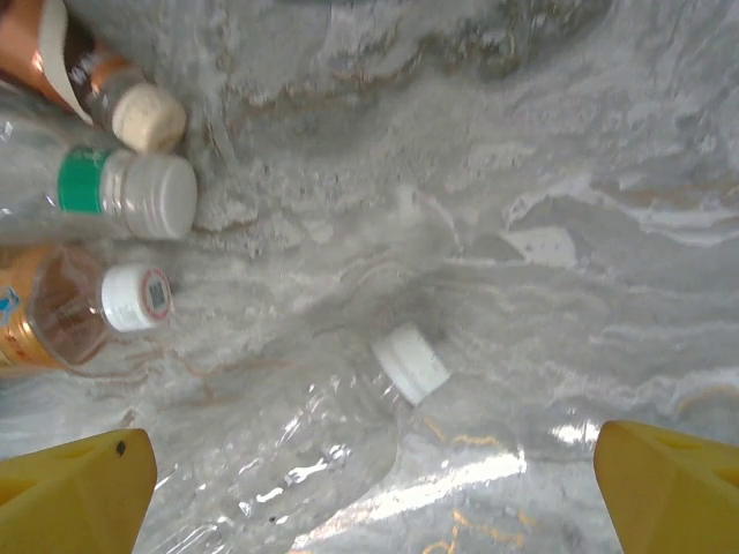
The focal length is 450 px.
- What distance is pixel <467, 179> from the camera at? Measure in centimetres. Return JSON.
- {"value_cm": 22.2}
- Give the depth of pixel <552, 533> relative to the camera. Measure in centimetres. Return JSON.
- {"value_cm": 21.5}
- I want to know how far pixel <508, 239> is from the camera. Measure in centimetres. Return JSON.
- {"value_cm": 21.9}
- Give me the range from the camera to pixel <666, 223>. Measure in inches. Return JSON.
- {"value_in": 8.3}
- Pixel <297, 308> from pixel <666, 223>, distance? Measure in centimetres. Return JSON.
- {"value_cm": 18.3}
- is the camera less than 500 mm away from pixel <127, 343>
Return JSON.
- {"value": true}
